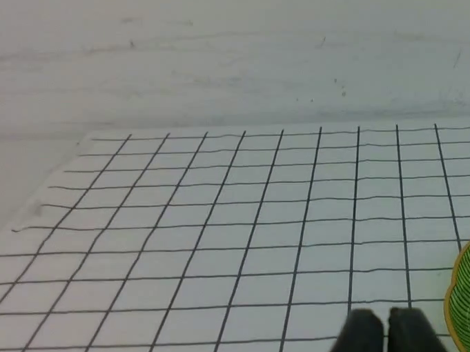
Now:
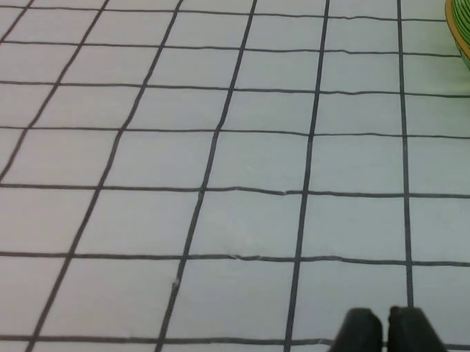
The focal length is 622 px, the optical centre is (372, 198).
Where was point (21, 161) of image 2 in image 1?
out of view
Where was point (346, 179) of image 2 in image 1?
out of view
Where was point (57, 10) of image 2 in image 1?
[135, 312]
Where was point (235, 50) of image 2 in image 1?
[277, 342]
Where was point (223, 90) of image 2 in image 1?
out of view
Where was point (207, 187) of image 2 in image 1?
out of view
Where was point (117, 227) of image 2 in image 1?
out of view
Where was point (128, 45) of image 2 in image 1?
[192, 344]
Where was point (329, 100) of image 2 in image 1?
out of view
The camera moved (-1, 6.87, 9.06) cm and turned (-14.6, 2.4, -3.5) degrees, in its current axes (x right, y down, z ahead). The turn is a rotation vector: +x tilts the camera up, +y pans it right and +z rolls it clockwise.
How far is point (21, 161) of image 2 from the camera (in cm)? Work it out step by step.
In image 1: out of view, so can't triangulate
Depth ~ 29.5 cm
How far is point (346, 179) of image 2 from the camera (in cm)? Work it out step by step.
In image 1: out of view, so can't triangulate
Depth ~ 29.4 cm
